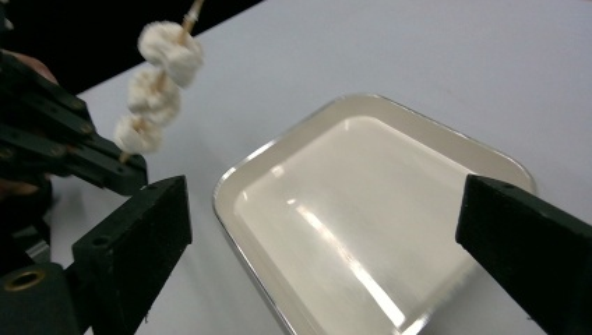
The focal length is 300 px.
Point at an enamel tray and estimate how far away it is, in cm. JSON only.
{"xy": [338, 203], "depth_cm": 19.7}
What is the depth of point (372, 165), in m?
0.211
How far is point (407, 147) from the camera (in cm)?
21.3
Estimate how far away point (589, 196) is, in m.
0.162
